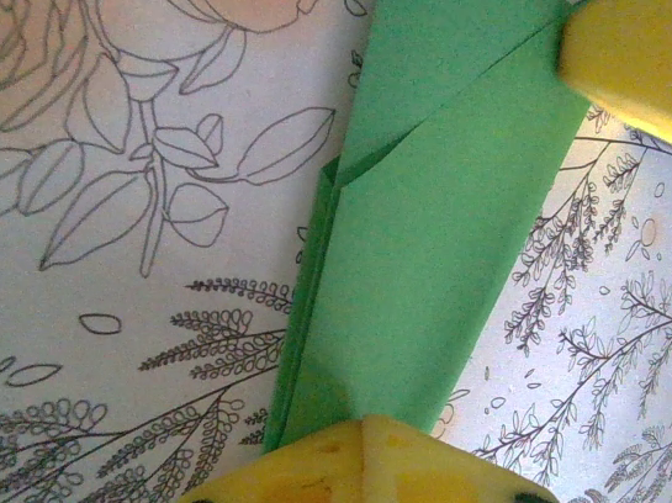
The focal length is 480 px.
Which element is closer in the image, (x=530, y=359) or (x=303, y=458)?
(x=303, y=458)

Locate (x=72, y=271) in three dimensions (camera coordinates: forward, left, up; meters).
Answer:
(0.066, 0.036, -0.003)

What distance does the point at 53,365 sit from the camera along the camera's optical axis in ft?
0.216

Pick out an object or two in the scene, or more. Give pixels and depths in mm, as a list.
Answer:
- green folded paper plane (423,243): 91 mm

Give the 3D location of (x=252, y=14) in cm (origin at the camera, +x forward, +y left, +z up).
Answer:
(7.5, 1.3, 3.6)

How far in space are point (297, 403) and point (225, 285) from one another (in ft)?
0.082

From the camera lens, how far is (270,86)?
0.078 m

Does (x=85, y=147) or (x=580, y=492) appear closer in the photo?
(x=85, y=147)

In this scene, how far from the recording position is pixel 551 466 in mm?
132

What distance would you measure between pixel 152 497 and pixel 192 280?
35 mm

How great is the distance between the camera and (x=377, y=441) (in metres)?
0.078

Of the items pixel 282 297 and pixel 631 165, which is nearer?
pixel 282 297

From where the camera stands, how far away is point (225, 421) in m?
0.079

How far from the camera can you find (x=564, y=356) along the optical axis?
0.129 m

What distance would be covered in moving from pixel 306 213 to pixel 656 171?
0.122 meters

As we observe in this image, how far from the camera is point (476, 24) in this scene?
0.306 ft

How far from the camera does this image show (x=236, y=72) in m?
0.075
